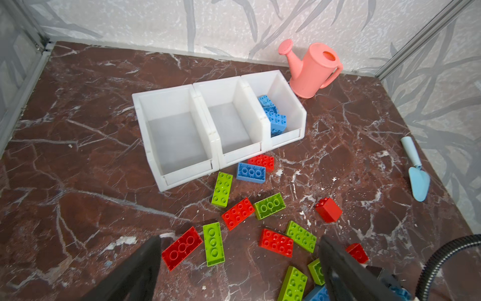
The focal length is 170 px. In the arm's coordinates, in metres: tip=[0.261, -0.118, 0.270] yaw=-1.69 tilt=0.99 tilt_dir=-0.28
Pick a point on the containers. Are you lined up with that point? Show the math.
Containers: at (187, 179)
Going straight down, the gripper lands at: (206, 249)
Offset right in the picture: about -0.049 m
Offset up in the picture: about 0.112 m
Picture right, in the arm's axes = (cos(yaw), sin(yaw)) = (cos(-1.69), sin(-1.69)) = (-0.119, -0.993)
Picture up, in the arm's axes = (-sin(yaw), cos(yaw)) = (0.993, -0.119)
Move = offset right * picture right + offset up * picture up = -0.049 * (-0.119, -0.993) + 0.112 * (0.993, -0.119) = (0.117, 0.035) m
Goal = tip + move = (0.261, -0.118) + (0.117, 0.035) = (0.378, -0.083) m
Distance to move = sqrt(0.117^2 + 0.035^2) = 0.122 m
Lined up (within 0.02 m)? 0.122 >= 0.02, so no
